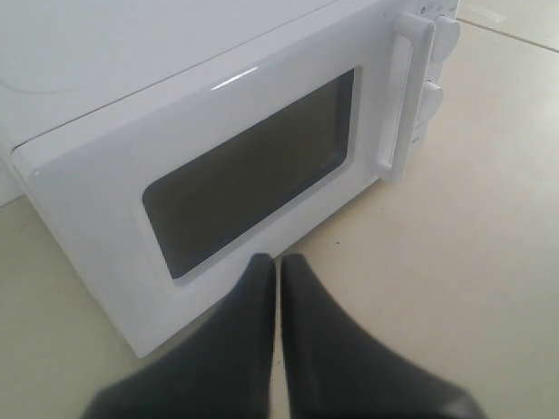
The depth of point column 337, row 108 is 388 mm.
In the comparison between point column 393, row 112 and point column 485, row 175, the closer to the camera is point column 393, row 112.
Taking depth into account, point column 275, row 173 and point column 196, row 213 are 81 mm apart.
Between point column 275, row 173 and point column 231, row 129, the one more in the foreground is point column 231, row 129.
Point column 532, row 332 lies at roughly 432 mm from the camera.
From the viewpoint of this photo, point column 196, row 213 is 353 mm away.
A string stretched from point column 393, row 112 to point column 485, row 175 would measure 216 mm.
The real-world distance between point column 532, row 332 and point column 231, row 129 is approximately 343 mm.
